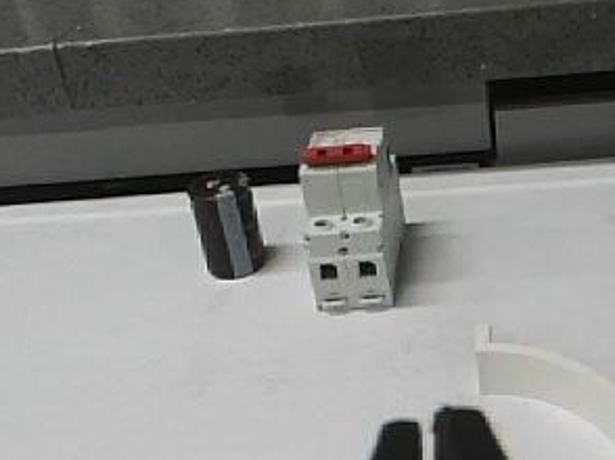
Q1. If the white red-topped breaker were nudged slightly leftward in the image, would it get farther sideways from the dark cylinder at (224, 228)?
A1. No

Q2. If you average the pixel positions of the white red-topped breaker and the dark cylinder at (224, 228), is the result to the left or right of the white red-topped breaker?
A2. Left

